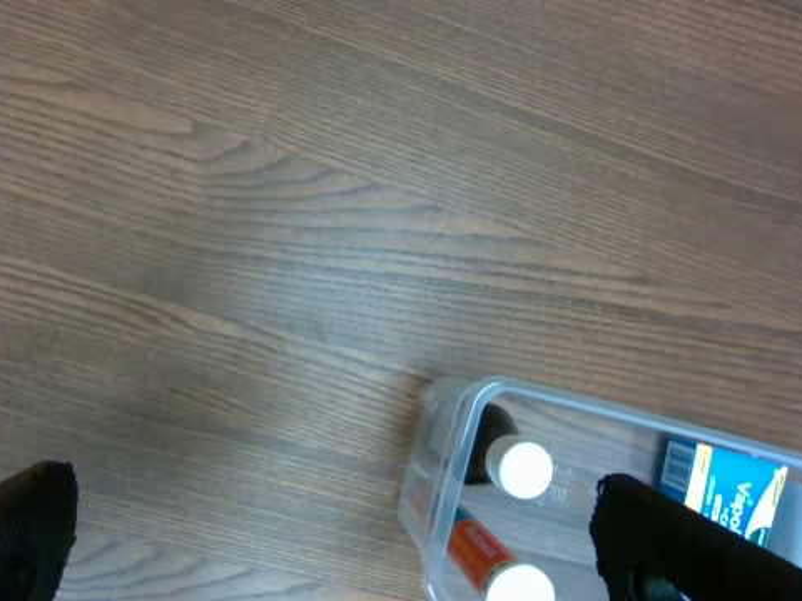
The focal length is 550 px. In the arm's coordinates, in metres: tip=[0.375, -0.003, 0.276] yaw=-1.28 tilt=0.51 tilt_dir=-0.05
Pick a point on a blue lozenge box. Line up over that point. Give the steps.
Blue lozenge box: at (725, 483)
Spot straight below the gripper: (255, 361)
Error right in the image ≈ 0.339 m
Error up in the image ≈ -0.088 m
Image right, in the arm's axes = (cos(yaw), sin(yaw)) = (cos(-1.28), sin(-1.28)) = (0.287, -0.958)
Image up, in the arm's axes = (-sin(yaw), cos(yaw)) = (0.958, 0.287)
Move = error right × image right + error up × image up = 0.339 × (0.287, -0.958) + (-0.088) × (0.958, 0.287) = (0.013, -0.350) m
New position = tip + move = (0.375, -0.003) + (0.013, -0.350) = (0.388, -0.353) m
Distance to move = √(0.013² + (-0.350)²) = 0.350 m
Lined up already (within 0.02 m)? 0.350 ≥ 0.02, so no
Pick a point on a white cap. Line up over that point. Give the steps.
White cap: at (518, 459)
Spot straight below the gripper: (255, 361)
Error right in the image ≈ 0.131 m
Error up in the image ≈ -0.042 m
Image right, in the arm's axes = (cos(yaw), sin(yaw)) = (cos(-1.28), sin(-1.28)) = (0.287, -0.958)
Image up, in the arm's axes = (-sin(yaw), cos(yaw)) = (0.958, 0.287)
Move = error right × image right + error up × image up = 0.131 × (0.287, -0.958) + (-0.042) × (0.958, 0.287) = (-0.003, -0.138) m
New position = tip + move = (0.375, -0.003) + (-0.003, -0.138) = (0.372, -0.141) m
Distance to move = √((-0.003)² + (-0.138)²) = 0.138 m
Lined up already (within 0.02 m)? 0.138 ≥ 0.02, so no
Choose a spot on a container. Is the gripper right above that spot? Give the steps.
Container: at (604, 439)
Spot straight below the gripper: (255, 361)
Error right in the image ≈ 0.268 m
Error up in the image ≈ -0.063 m
Image right, in the arm's axes = (cos(yaw), sin(yaw)) = (cos(-1.28), sin(-1.28)) = (0.287, -0.958)
Image up, in the arm's axes = (-sin(yaw), cos(yaw)) = (0.958, 0.287)
Move = error right × image right + error up × image up = 0.268 × (0.287, -0.958) + (-0.063) × (0.958, 0.287) = (0.017, -0.275) m
New position = tip + move = (0.375, -0.003) + (0.017, -0.275) = (0.392, -0.278) m
Distance to move = √(0.017² + (-0.275)²) = 0.276 m
Lined up (within 0.02 m)? 0.276 ≥ 0.02, so no
